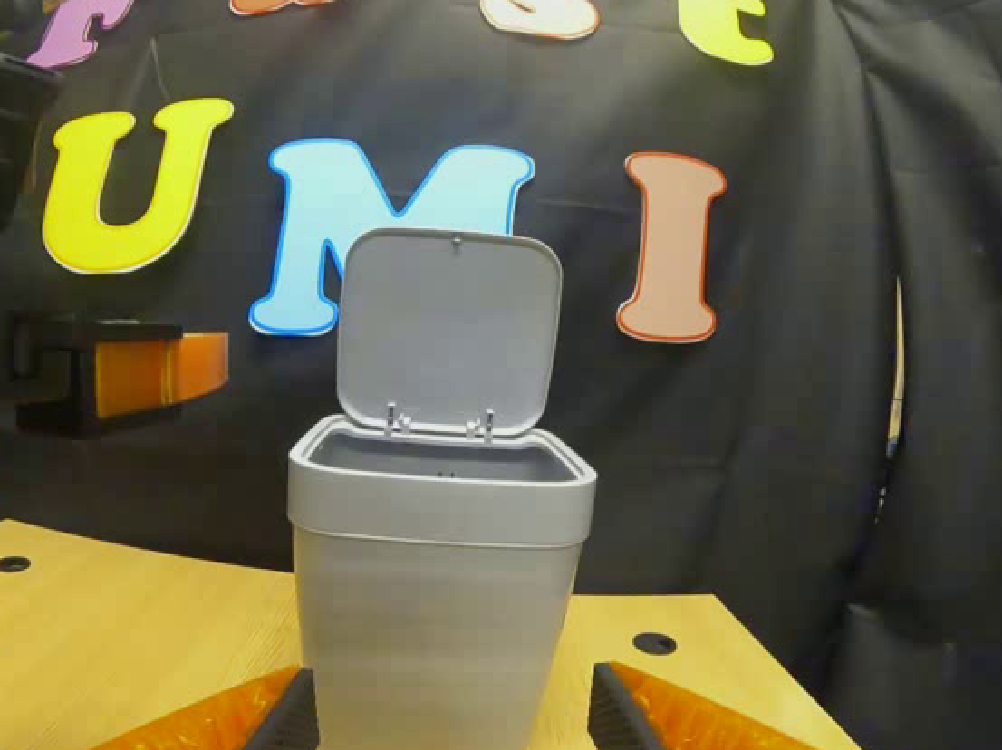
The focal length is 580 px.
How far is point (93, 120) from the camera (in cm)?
63.0
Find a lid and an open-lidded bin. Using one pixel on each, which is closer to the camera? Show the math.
Lid: pixel (453, 290), depth ≈ 48.2 cm
Open-lidded bin: pixel (437, 490), depth ≈ 32.5 cm
Compare the depths: 32.5 < 48.2
Closer: open-lidded bin
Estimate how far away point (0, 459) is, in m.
0.71
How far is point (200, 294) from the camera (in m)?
0.69
